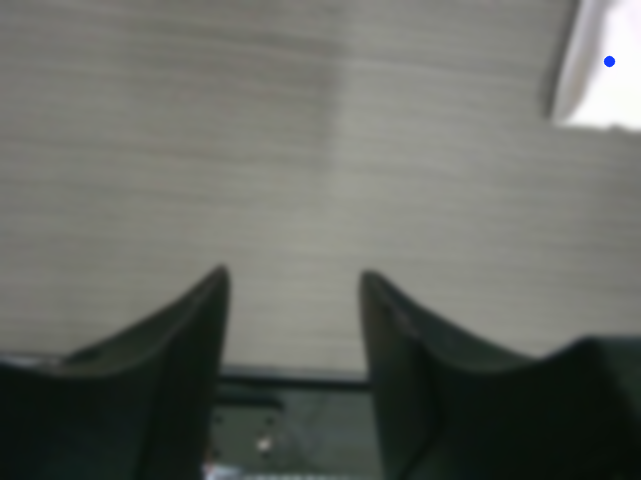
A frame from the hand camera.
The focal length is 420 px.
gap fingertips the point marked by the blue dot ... 21.1 cm
